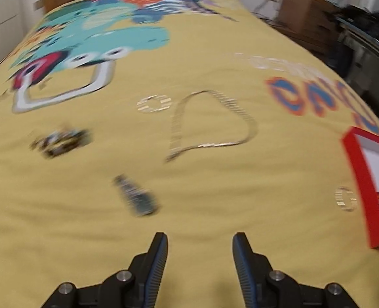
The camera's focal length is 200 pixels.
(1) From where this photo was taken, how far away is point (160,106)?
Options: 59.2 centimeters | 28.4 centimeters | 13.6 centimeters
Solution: 28.4 centimeters
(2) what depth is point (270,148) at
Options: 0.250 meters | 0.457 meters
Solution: 0.250 meters
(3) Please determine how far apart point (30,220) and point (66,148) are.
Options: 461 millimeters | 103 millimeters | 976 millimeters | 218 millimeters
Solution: 103 millimeters
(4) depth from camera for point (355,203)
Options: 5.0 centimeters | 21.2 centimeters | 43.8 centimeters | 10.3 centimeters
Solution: 21.2 centimeters
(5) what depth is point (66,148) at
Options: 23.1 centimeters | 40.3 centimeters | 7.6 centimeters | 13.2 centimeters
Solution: 23.1 centimeters
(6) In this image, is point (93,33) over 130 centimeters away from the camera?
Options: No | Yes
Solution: No
